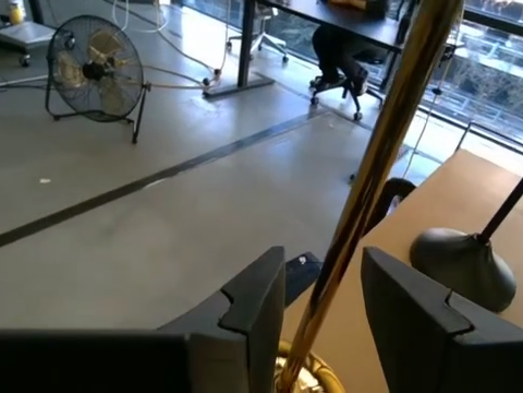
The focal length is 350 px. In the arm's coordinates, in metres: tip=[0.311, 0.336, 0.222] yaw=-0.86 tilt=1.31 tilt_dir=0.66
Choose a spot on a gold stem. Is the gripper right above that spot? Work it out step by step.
Gold stem: at (393, 126)
Going straight down, the gripper lands at: (280, 386)
Gap right in the picture ≈ 0.000 m
Gap up in the picture ≈ -0.018 m, ignoring height (the point only appears above the landing spot because of the viewpoint)
Picture right, in the arm's axes = (cos(yaw), sin(yaw)) = (cos(-0.86), sin(-0.86)) = (0.652, -0.758)
Picture up, in the arm's axes = (-sin(yaw), cos(yaw)) = (0.758, 0.652)
Move = gap right × picture right + gap up × picture up = 0.000 × (0.652, -0.758) + (-0.018) × (0.758, 0.652) = (-0.014, -0.012) m
New position = tip + move = (0.311, 0.336) + (-0.014, -0.012) = (0.297, 0.324) m
Length of the move = √((-0.014)² + (-0.012)²) = 0.018 m
Lined up (within 0.02 m)? 0.018 < 0.02, so yes
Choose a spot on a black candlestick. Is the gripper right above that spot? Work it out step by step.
Black candlestick: at (454, 257)
Going straight down, the gripper lands at: (280, 386)
Gap right in the picture ≈ 0.107 m
Gap up in the picture ≈ 0.081 m
Picture right, in the arm's axes = (cos(yaw), sin(yaw)) = (cos(-0.86), sin(-0.86)) = (0.652, -0.758)
Picture up, in the arm's axes = (-sin(yaw), cos(yaw)) = (0.758, 0.652)
Move = gap right × picture right + gap up × picture up = 0.107 × (0.652, -0.758) + 0.081 × (0.758, 0.652) = (0.131, -0.028) m
New position = tip + move = (0.311, 0.336) + (0.131, -0.028) = (0.442, 0.308) m
Length of the move = √(0.131² + (-0.028)²) = 0.134 m
Lined up (within 0.02 m)? 0.134 ≥ 0.02, so no
